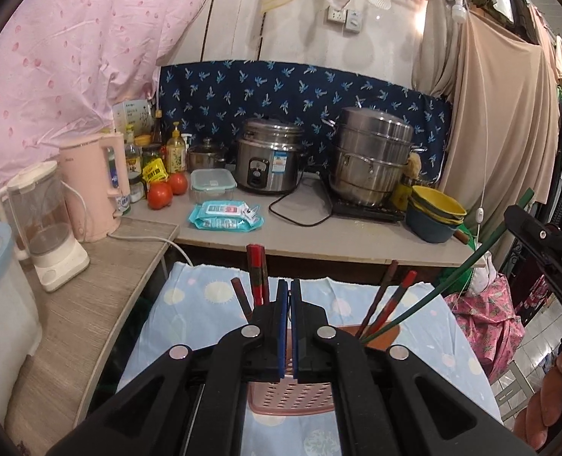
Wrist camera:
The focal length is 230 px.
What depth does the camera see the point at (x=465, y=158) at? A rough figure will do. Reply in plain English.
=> The point at (x=465, y=158) sits about 33 inches away.
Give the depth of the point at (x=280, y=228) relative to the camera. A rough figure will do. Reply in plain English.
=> 26 inches.
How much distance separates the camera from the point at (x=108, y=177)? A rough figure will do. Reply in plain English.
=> I'd say 17 inches.
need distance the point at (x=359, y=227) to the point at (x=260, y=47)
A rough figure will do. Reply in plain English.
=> It comes to 37 inches.
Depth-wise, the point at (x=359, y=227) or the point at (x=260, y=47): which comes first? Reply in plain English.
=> the point at (x=359, y=227)
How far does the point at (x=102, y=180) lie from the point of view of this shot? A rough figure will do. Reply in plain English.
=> About 16 inches.
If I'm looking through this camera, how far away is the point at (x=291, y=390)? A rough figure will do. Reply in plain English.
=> Maybe 8 inches.
